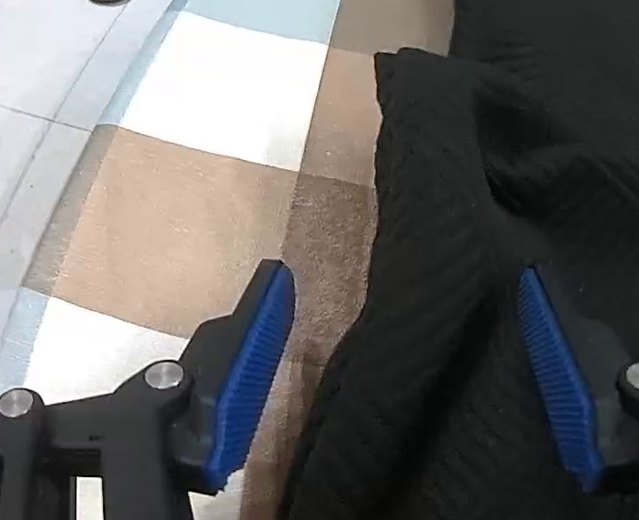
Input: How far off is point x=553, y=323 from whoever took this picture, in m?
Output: The distance between the lens and point x=553, y=323 is 0.093 m.
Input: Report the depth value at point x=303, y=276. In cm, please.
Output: The range from the camera to point x=303, y=276 is 16.5 cm.
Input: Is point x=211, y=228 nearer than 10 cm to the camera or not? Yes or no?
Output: No
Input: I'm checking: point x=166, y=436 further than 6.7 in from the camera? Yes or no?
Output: No
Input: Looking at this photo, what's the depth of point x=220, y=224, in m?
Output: Point x=220, y=224 has a depth from the camera of 0.168 m.
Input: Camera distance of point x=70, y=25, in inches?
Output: The depth of point x=70, y=25 is 31.9 in.
